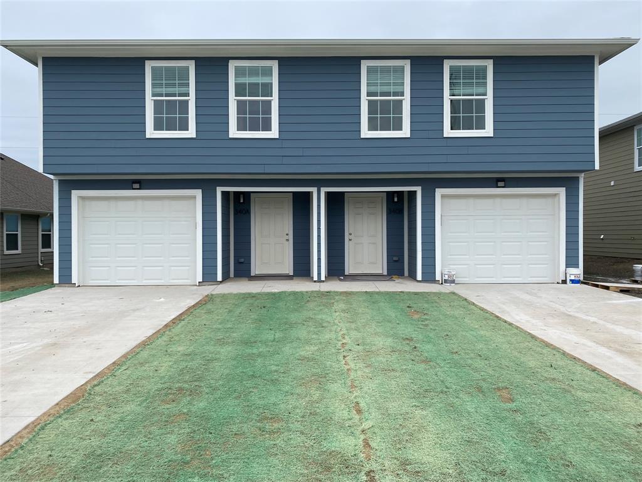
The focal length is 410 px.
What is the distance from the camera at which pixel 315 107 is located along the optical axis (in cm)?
918

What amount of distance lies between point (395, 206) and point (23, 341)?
8378mm

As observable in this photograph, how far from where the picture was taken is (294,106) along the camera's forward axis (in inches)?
361

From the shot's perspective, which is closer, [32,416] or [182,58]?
[32,416]

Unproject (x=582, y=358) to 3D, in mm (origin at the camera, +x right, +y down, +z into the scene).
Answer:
(2817, 1265, 4367)

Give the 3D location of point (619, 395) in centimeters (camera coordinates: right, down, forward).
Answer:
(251, 130, 342)

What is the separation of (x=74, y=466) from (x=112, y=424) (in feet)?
1.67

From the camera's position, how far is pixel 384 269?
35.6 feet

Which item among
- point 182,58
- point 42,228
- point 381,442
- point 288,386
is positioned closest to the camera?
point 381,442

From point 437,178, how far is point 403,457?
7985mm

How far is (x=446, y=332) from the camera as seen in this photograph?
5496 millimetres

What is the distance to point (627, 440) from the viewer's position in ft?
8.87

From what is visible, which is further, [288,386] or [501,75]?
[501,75]

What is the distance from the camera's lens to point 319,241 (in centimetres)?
980

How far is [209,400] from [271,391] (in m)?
0.52

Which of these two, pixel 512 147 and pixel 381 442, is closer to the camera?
pixel 381 442

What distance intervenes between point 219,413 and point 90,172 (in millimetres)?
7922

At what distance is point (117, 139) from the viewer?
9.09 m

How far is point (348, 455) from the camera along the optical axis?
2.51 meters

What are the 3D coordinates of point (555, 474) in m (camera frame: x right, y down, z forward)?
(1.34, 1.34, 2.33)

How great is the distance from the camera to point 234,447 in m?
2.61

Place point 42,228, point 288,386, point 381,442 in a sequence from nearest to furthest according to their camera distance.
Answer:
point 381,442 → point 288,386 → point 42,228

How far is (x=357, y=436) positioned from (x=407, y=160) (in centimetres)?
734
